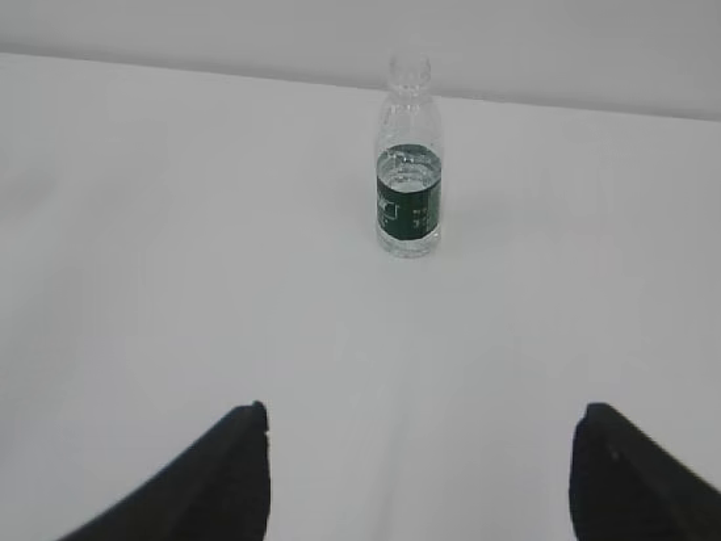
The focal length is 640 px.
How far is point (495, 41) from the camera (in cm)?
71.0
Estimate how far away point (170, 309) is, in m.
0.53
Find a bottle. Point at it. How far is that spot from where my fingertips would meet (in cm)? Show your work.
Where the fingertips would meet: pixel (417, 426), depth: about 12.1 cm
Bottle: pixel (410, 134), depth: about 49.7 cm
Forward = object depth - fingertip depth = 49.7 - 12.1 = 37.6 cm
Right of the fingertips: about -0.9 cm
Down from the fingertips: about -14.7 cm
Distance = sqrt(forward^2 + right^2 + down^2) = sqrt(37.6^2 + (-0.9)^2 + (-14.7)^2) = 40.4 cm
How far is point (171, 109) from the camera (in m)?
0.71
